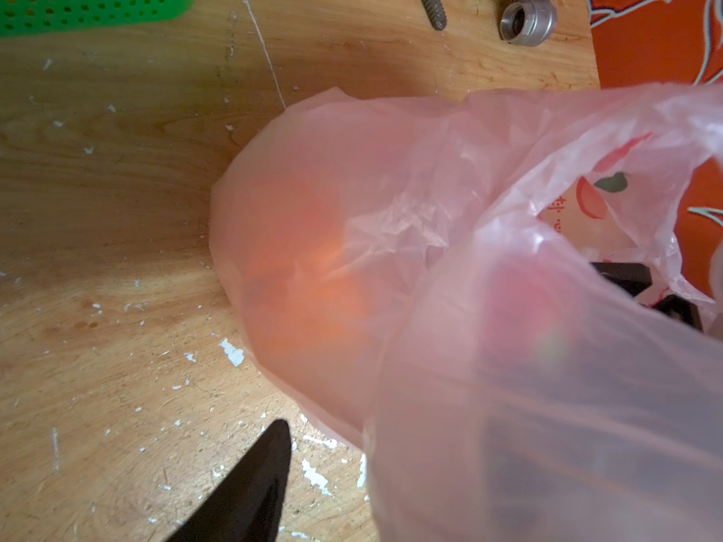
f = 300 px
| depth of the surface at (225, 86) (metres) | 0.22 |
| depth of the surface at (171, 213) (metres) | 0.21 |
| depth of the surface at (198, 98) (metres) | 0.21 |
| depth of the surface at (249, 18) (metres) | 0.23 |
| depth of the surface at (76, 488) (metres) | 0.18 |
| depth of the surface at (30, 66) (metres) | 0.18 |
